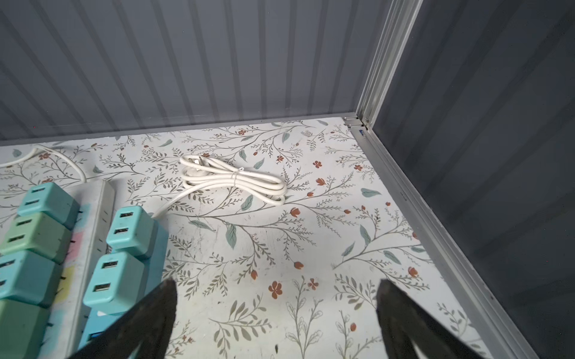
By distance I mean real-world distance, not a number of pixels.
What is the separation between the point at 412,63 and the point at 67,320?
1.932 feet

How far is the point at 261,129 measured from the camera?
442 mm

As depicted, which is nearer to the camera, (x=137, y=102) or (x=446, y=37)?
(x=446, y=37)

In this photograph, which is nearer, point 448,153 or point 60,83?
point 448,153

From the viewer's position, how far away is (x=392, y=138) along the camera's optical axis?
444mm

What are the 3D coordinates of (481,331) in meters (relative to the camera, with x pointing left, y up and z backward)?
(-0.221, -0.159, -0.218)

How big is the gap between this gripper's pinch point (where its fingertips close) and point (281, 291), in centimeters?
16.3

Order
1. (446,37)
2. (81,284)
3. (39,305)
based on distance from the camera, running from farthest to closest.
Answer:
(446,37), (81,284), (39,305)

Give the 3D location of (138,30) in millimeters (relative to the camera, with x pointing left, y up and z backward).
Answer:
(235, 230, -343)

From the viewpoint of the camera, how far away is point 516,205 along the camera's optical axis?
0.804 feet

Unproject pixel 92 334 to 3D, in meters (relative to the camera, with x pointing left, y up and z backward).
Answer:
(0.174, -0.142, -0.191)

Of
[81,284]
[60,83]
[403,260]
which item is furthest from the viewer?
[60,83]

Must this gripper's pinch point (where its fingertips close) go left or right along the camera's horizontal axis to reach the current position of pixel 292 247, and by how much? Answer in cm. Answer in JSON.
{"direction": "right", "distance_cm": 2.2}

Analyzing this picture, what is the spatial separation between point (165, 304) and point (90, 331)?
190 mm

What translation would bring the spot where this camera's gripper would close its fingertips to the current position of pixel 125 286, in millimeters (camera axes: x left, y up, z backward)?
(136, -45, -89)

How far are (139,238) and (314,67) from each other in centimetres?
41.9

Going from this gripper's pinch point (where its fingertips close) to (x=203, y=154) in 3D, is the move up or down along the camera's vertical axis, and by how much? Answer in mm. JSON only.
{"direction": "up", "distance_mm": 86}

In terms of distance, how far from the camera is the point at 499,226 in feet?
0.865

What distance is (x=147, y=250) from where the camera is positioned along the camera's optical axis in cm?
22.7

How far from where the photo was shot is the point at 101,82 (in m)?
0.390

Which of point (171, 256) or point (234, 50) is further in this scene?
point (234, 50)

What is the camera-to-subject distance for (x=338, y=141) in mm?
419

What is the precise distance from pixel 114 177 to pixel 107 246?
12.9 cm

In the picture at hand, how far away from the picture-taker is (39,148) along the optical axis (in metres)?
0.379

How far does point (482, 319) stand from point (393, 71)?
0.408m

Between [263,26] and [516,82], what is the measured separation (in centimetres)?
36.4

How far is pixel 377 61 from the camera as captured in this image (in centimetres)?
43.3
